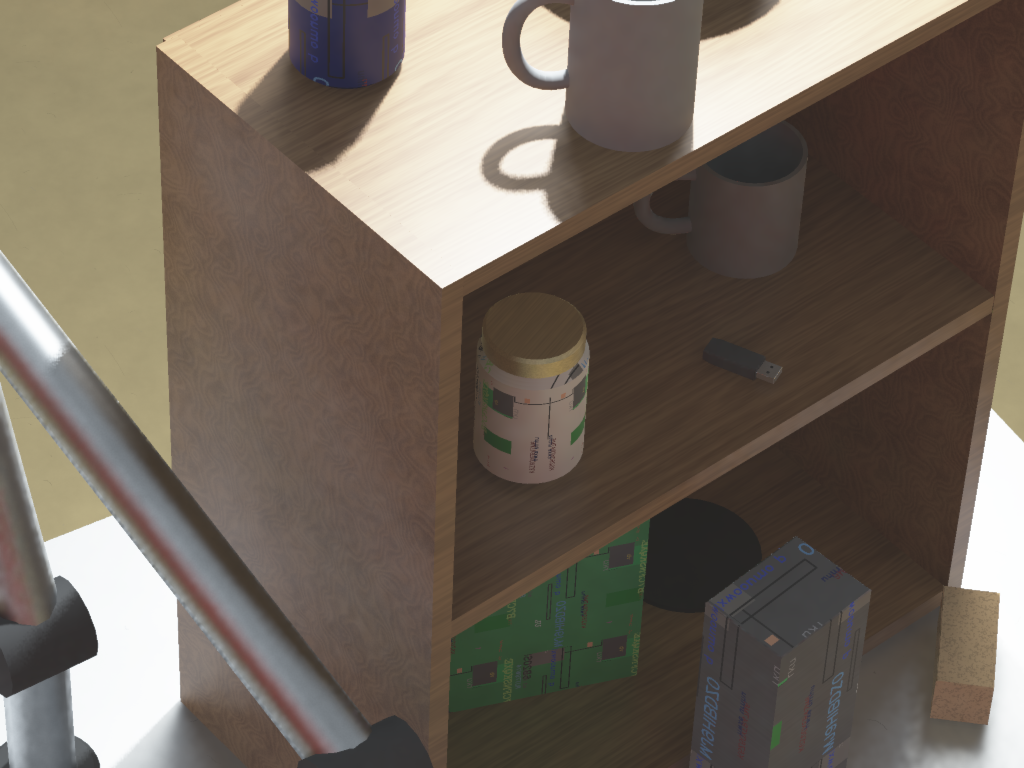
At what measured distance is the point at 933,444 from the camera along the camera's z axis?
2589 millimetres

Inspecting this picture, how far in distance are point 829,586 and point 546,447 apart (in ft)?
0.749

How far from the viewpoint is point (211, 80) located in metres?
2.174

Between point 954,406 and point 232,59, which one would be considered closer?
point 232,59

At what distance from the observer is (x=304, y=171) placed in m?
2.124

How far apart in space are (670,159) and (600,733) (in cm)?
53.6

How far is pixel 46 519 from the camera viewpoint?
3.819 m

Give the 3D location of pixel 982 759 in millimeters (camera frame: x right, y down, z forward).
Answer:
(302, 241, 2566)

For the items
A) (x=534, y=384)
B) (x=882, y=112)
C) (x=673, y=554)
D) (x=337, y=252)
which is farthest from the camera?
(x=673, y=554)

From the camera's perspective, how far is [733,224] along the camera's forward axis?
2438mm

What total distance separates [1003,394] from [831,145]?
1.492 m

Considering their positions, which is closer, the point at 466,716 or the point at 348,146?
the point at 348,146

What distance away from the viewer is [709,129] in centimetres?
216.0

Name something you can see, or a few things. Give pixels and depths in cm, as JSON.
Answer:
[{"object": "box", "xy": [965, 655], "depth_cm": 258.0}, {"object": "mug", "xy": [743, 206], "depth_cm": 242.7}]

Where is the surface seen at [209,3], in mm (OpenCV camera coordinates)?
(-332, -417, 4380)

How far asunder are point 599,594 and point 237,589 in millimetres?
357

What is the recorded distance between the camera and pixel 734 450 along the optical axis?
2362 mm

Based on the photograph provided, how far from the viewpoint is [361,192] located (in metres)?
2.113
